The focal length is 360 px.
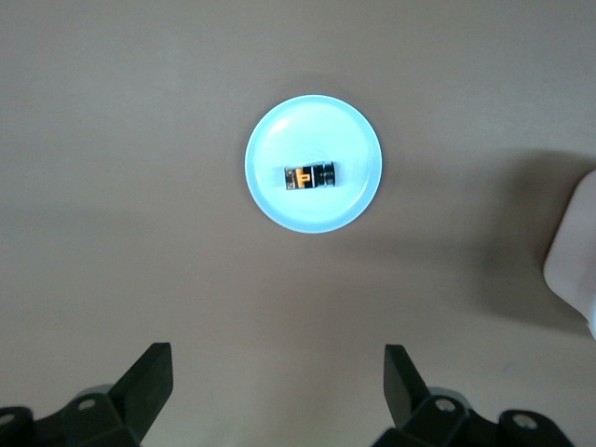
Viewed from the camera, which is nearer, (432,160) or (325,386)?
(432,160)

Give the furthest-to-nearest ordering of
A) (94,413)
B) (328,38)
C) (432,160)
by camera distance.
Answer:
(432,160) → (328,38) → (94,413)

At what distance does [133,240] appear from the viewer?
21.48 inches

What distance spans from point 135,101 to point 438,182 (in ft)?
1.440

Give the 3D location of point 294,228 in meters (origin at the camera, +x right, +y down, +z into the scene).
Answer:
(-0.009, 0.002, 0.520)

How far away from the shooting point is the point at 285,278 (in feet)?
1.817

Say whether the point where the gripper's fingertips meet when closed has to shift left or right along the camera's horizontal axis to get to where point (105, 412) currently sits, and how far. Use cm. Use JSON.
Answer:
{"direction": "left", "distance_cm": 4.4}

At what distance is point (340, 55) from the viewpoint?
47.5 cm

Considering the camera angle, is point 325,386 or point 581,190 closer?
point 581,190

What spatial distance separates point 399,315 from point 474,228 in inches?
6.77

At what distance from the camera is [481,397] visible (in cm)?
59.5

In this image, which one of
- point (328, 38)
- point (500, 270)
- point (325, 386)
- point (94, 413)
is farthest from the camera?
point (325, 386)

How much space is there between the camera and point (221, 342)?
1.914ft

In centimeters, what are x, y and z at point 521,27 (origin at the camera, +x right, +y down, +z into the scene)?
(28.5, -25.8, 46.1)

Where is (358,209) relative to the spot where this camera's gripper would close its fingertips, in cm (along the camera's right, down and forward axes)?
(9.2, -8.7, 35.2)

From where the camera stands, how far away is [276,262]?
21.56 inches

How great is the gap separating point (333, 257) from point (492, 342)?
11.44 inches

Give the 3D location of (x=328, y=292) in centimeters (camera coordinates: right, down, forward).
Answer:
(4.2, 10.1, 55.7)

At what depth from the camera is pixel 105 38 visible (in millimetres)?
477

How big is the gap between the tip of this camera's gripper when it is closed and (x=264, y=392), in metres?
0.493

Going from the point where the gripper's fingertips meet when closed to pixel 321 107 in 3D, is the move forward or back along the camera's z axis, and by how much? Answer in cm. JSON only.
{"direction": "forward", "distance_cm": 31.9}

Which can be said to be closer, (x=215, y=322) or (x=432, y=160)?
(x=432, y=160)

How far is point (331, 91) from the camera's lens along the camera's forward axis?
0.487 meters

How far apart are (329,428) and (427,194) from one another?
0.429 meters

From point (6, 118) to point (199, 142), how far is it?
0.276 metres

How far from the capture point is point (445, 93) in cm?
48.3

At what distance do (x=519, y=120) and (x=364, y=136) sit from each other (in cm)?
21.3
